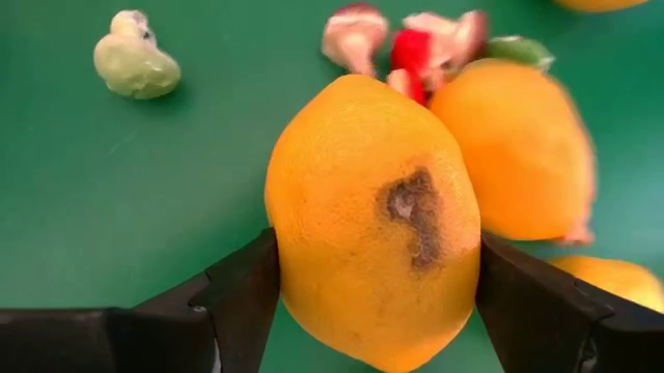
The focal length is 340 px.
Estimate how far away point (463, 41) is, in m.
0.152
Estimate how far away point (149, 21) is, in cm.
14.0
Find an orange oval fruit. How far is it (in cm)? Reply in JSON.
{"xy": [371, 203], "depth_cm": 8.5}
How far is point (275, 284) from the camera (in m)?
0.096
